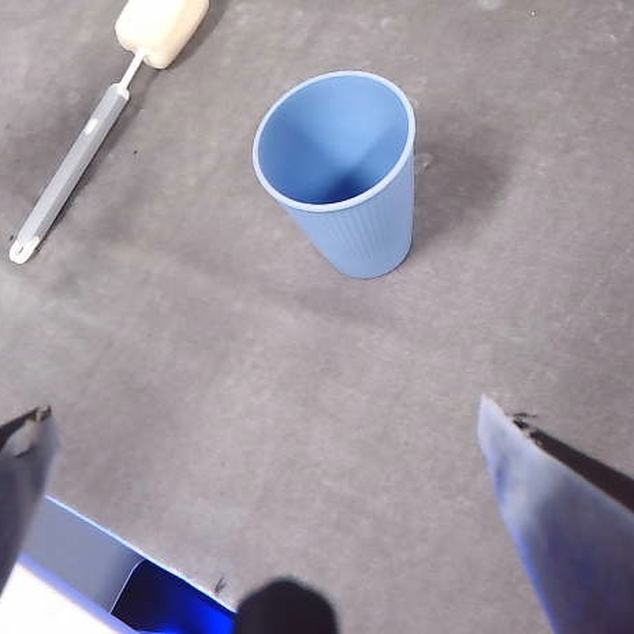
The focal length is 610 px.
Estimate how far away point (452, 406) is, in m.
0.345
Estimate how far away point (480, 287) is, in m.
0.366
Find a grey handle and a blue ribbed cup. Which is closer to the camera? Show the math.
Grey handle: pixel (116, 97), depth ~ 50.2 cm
Blue ribbed cup: pixel (332, 155), depth ~ 35.9 cm
Comparison: 35.9 < 50.2
Closer: blue ribbed cup
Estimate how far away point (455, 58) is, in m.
0.433
